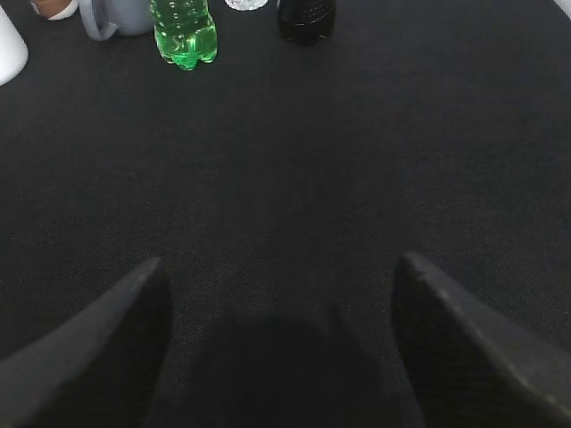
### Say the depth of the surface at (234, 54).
0.420 metres

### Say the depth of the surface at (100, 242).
0.303 metres

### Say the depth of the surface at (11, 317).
0.274 metres

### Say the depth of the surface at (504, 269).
0.270 metres

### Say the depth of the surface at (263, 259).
0.287 metres

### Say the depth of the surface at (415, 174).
0.320 metres

